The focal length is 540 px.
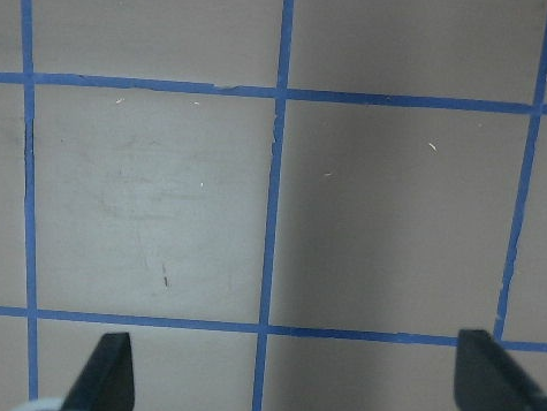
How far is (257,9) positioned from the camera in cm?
49.3

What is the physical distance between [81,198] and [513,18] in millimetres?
440

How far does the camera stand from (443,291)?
0.549 metres

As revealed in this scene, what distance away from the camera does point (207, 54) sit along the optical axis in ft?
1.642

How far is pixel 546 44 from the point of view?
502 mm

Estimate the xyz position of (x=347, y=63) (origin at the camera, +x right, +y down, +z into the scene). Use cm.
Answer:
(6.8, -13.1, 50.3)

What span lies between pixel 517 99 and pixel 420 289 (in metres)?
0.203

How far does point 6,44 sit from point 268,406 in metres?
0.447

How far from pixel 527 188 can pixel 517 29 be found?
5.86 inches

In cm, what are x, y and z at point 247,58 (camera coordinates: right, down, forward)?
(-2.5, -13.7, 50.2)

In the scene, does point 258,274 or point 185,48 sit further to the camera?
point 258,274

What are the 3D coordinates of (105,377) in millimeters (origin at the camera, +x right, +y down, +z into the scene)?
(-37, 38, 118)

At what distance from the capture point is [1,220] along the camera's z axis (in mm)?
530

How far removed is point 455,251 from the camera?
1.772 feet

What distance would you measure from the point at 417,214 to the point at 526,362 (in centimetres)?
19.8

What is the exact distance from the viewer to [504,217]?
534mm

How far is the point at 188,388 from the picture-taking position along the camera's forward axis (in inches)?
22.34

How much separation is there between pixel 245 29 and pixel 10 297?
0.359m

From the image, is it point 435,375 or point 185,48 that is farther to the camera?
point 435,375

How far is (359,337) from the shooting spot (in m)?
0.558

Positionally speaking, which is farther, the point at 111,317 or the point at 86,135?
the point at 111,317
